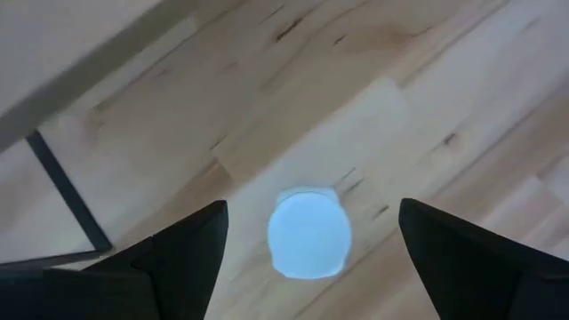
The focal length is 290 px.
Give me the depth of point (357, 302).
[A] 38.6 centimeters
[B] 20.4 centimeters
B
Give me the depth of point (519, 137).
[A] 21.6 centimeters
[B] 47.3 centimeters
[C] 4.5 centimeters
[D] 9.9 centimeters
A
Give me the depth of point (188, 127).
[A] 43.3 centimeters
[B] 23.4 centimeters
B
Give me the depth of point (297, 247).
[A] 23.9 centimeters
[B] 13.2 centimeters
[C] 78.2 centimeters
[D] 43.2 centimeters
B
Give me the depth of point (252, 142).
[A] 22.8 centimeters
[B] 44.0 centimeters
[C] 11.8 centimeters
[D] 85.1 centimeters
A
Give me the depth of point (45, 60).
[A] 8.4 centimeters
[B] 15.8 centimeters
A
